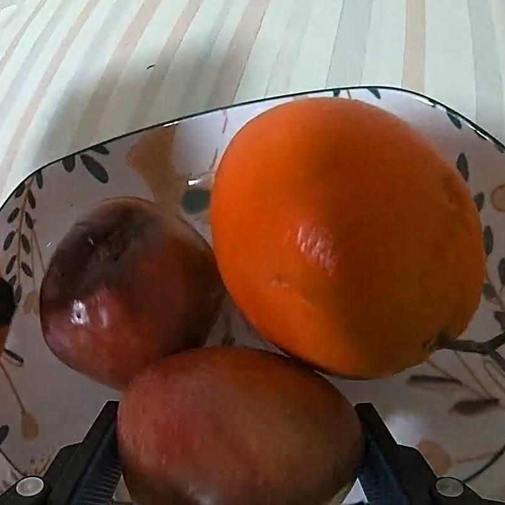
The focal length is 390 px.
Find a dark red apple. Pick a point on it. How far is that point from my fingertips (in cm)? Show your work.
Where the fingertips would meet: at (241, 415), depth ≈ 12.9 cm
Dark red apple: at (127, 294), depth ≈ 10.4 cm
Forward = object depth - fingertip depth = 10.4 - 12.9 = -2.5 cm
Right of the fingertips ≈ -3.1 cm
Down from the fingertips ≈ -4.0 cm
Straight-line distance = √(forward² + right² + down²) = √((-2.5)² + (-3.1)² + (-4.0)²) = 5.6 cm
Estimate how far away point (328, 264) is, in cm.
8.0
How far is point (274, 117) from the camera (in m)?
0.090
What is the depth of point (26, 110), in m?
0.222
